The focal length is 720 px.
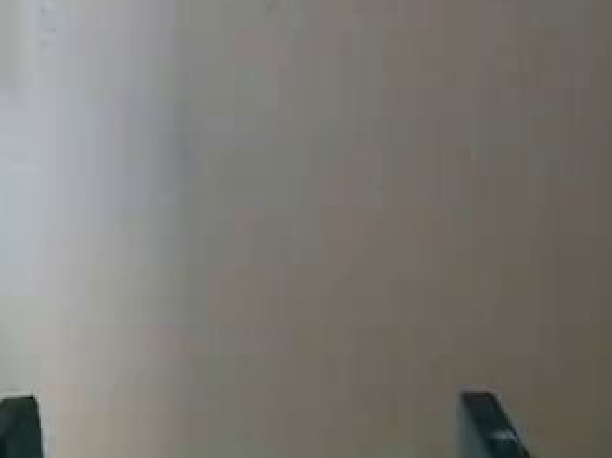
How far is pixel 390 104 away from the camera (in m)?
0.62

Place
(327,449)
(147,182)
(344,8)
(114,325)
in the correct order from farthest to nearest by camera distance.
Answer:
(327,449)
(114,325)
(147,182)
(344,8)

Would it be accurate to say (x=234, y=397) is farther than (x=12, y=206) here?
Yes

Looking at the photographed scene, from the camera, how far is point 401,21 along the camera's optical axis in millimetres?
597

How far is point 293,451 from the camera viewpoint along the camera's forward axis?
72.1 centimetres

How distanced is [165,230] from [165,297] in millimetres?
64

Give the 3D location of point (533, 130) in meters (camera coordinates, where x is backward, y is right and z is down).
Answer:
(-0.630, 0.200, -0.087)

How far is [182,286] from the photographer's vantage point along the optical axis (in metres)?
0.67

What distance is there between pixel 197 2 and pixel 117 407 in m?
0.39

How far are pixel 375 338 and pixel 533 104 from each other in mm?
257

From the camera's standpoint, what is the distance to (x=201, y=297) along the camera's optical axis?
66.9cm

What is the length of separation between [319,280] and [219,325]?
10.2cm

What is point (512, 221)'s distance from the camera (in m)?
0.66

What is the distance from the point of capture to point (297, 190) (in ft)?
2.10

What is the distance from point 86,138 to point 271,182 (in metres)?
0.17

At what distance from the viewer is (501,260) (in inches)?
26.24

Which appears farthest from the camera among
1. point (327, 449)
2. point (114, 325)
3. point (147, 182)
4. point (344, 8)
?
point (327, 449)

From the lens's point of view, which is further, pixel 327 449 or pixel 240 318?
pixel 327 449

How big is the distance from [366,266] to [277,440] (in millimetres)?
196

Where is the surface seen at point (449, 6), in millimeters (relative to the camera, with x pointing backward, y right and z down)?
(-594, 122, -189)

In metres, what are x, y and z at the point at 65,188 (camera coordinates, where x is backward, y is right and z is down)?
(-0.633, -0.213, -0.037)

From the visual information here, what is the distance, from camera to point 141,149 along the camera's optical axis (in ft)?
2.05

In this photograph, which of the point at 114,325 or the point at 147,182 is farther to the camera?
the point at 114,325
